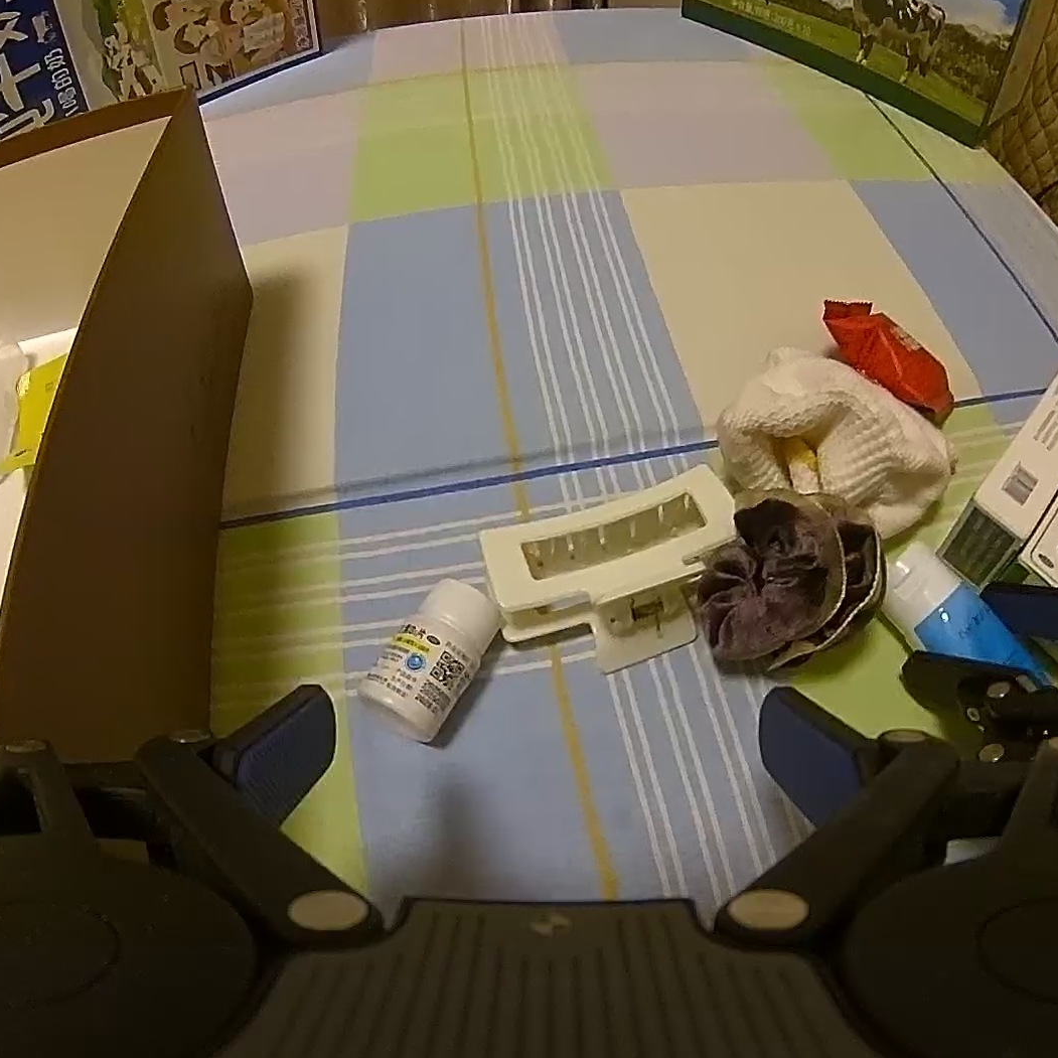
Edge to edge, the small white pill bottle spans 1.0 inches.
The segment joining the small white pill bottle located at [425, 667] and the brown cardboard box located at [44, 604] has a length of 4.3 inches.
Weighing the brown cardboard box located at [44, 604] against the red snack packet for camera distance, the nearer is the brown cardboard box.
